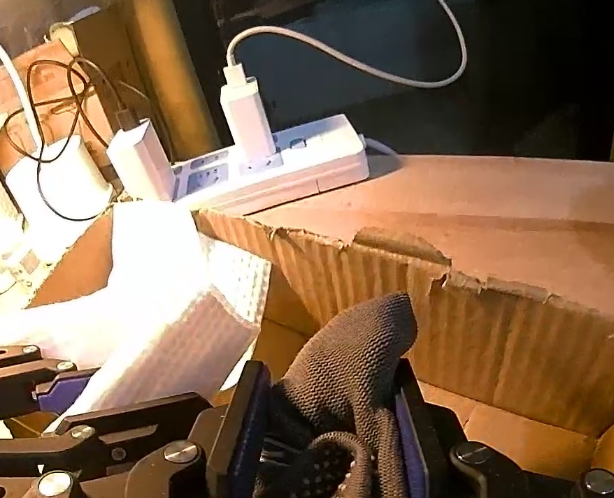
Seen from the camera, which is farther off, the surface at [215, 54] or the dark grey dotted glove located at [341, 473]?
the surface at [215, 54]
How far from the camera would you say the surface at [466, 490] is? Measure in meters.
roughly 0.070 meters
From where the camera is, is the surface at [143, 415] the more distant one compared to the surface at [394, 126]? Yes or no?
no
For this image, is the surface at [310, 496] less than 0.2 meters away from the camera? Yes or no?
yes
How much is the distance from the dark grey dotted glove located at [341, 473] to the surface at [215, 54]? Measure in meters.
roughly 0.512 meters
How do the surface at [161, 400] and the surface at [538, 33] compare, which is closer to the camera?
the surface at [161, 400]
